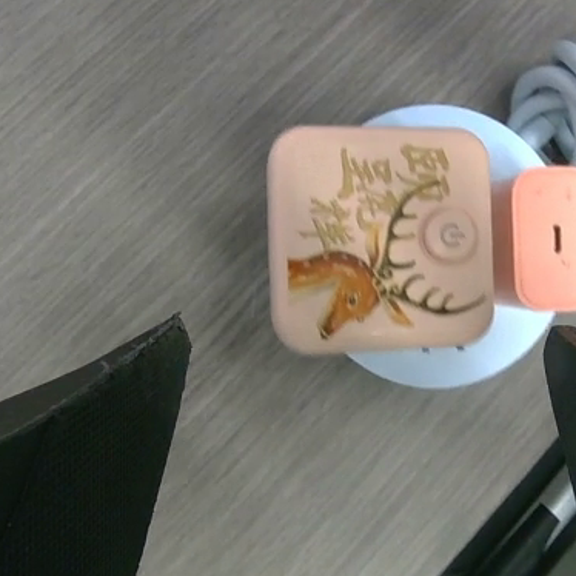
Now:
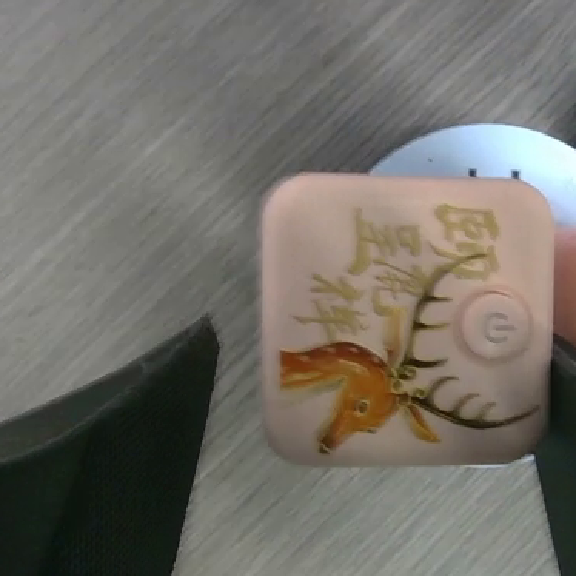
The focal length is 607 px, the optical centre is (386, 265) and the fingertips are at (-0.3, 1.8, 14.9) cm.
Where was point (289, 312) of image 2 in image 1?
[294, 228]
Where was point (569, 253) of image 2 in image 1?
[501, 197]
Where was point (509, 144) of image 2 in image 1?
[448, 120]
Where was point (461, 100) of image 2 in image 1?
[405, 91]
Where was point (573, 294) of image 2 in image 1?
[506, 228]
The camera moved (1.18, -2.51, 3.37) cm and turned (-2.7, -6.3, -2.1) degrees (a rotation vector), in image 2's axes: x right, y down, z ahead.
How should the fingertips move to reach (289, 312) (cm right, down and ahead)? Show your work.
Same point in image 1: (294, 228)
Lens distortion: small
With the camera's turn undone = (294, 228) rotated by (2.7, 6.3, 2.1) degrees = (363, 198)
Disparity in y = 198 - 312 = -114 px
Pixels from centre = 198 - 265 = -67 px
Depth = (focal length × move down - pixels from centre × move ahead) / disparity = (607 × (-2.51) - (-67) × 3.37) / (-114) = (-1523.57 - (-225.79)) / (-114) = -1297.78 / (-114) = 11.4 cm
Right of the camera = (x - centre x) × depth / focal length = (289 - 386) × 11.4 / 607 = -1.8 cm
Down from the camera = (y - centre y) × depth / focal length = (312 - 265) × 11.4 / 607 = 0.9 cm
From the fingertips = (right, down, depth) - fingertips = (-1.8, 0.9, 11.4) - (-0.3, 1.8, 14.9) = (-1.5, -0.9, -3.5) cm
If I closed now, would that point be between the fingertips? no
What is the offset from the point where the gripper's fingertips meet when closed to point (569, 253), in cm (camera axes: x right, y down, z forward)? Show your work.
Same point in image 1: (501, 197)
Lens distortion: small
With the camera's turn undone = (501, 197) rotated by (2.7, 6.3, 2.1) degrees = (576, 171)
Disparity in y = 171 - 253 = -82 px
Pixels from centre = 171 - 265 = -94 px
Depth = (focal length × move down - pixels from centre × move ahead) / disparity = (607 × (-2.51) - (-94) × 3.37) / (-82) = (-1523.57 - (-316.78)) / (-82) = -1206.79 / (-82) = 14.7 cm
Right of the camera = (x - centre x) × depth / focal length = (569 - 386) × 14.7 / 607 = 4.4 cm
Down from the camera = (y - centre y) × depth / focal length = (253 - 265) × 14.7 / 607 = -0.3 cm
From the fingertips = (right, down, depth) - fingertips = (4.4, -0.3, 14.7) - (-0.3, 1.8, 14.9) = (4.7, -2.1, -0.2) cm
If I closed now, would that point be between the fingertips? maybe
